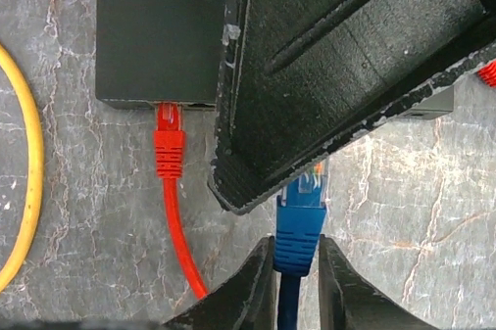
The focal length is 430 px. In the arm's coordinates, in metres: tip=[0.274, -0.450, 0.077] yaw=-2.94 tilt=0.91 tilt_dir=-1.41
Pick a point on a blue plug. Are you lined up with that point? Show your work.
Blue plug: pixel (300, 215)
Where the gripper would land if lowered straight down: (298, 247)
Error right in the image ≈ -0.001 m
Error up in the image ≈ 0.011 m
Image right, in the arm's axes = (cos(yaw), sin(yaw)) = (cos(-2.94), sin(-2.94)) = (-0.980, -0.200)
Image up, in the arm's axes = (-sin(yaw), cos(yaw)) = (0.200, -0.980)
Move = error right × image right + error up × image up = -0.001 × (-0.980, -0.200) + 0.011 × (0.200, -0.980) = (0.003, -0.011) m
New position = tip + move = (0.274, -0.450) + (0.003, -0.011) = (0.277, -0.461) m
Distance to move = √(0.003² + (-0.011)²) = 0.011 m
Lined up (within 0.02 m)? 0.011 < 0.02, so yes
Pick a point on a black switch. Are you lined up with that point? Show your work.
Black switch: pixel (161, 28)
Where the gripper would land if lowered straight down: (298, 247)
Error right in the image ≈ -0.057 m
Error up in the image ≈ 0.090 m
Image right, in the arm's axes = (cos(yaw), sin(yaw)) = (cos(-2.94), sin(-2.94)) = (-0.980, -0.200)
Image up, in the arm's axes = (-sin(yaw), cos(yaw)) = (0.200, -0.980)
Move = error right × image right + error up × image up = -0.057 × (-0.980, -0.200) + 0.090 × (0.200, -0.980) = (0.074, -0.077) m
New position = tip + move = (0.274, -0.450) + (0.074, -0.077) = (0.348, -0.527) m
Distance to move = √(0.074² + (-0.077)²) = 0.107 m
Lined up (within 0.02 m)? 0.107 ≥ 0.02, so no
